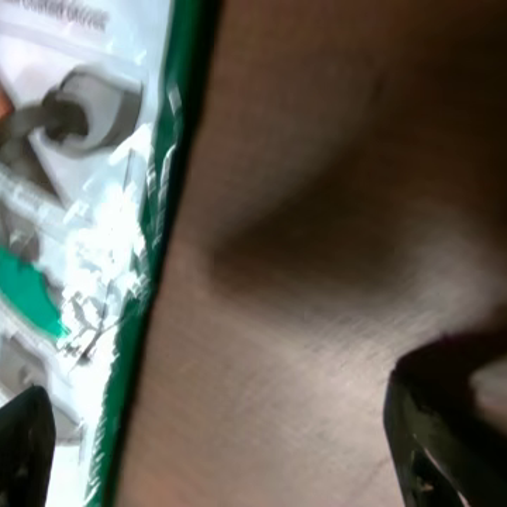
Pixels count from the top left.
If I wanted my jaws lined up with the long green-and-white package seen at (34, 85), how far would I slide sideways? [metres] left by 0.043 meters
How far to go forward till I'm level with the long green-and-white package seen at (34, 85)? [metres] 0.046 meters
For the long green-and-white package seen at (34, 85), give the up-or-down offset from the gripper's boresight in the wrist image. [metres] up by 0.062 meters
